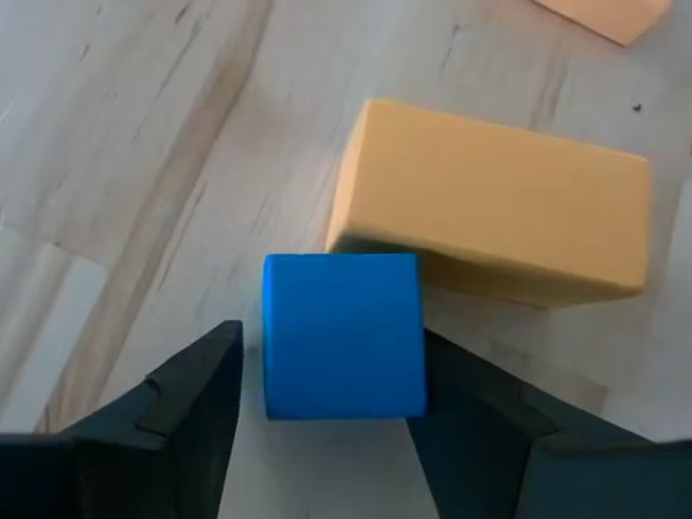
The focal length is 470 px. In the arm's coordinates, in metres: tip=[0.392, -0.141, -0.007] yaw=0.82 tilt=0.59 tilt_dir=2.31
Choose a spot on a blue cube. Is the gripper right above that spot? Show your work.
Blue cube: at (342, 335)
Going straight down, the gripper lands at: (327, 345)
Offset right in the picture: about -0.001 m
Offset up in the picture: about -0.001 m
Picture right, in the arm's axes = (cos(yaw), sin(yaw)) = (cos(0.82), sin(0.82)) = (0.682, 0.731)
Picture up, in the arm's axes = (-sin(yaw), cos(yaw)) = (-0.731, 0.682)
Move = offset right * picture right + offset up * picture up = -0.001 * (0.682, 0.731) + (-0.001) * (-0.731, 0.682) = (0.000, -0.001) m
Target = tip + move = (0.392, -0.141) + (0.000, -0.001) = (0.392, -0.142) m
Length of the move = sqrt(0.000^2 + (-0.001)^2) = 0.001 m
Lined up (within 0.02 m)? 0.001 < 0.02, so yes
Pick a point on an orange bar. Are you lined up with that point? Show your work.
Orange bar: at (498, 202)
Going straight down, the gripper lands at: (327, 345)
Offset right in the picture: about 0.030 m
Offset up in the picture: about 0.025 m
Picture right, in the arm's axes = (cos(yaw), sin(yaw)) = (cos(0.82), sin(0.82)) = (0.682, 0.731)
Picture up, in the arm's axes = (-sin(yaw), cos(yaw)) = (-0.731, 0.682)
Move = offset right * picture right + offset up * picture up = 0.030 * (0.682, 0.731) + 0.025 * (-0.731, 0.682) = (0.002, 0.039) m
Target = tip + move = (0.392, -0.141) + (0.002, 0.039) = (0.394, -0.102) m
Length of the move = sqrt(0.002^2 + 0.039^2) = 0.039 m
Lined up (within 0.02 m)? 0.039 >= 0.02, so no
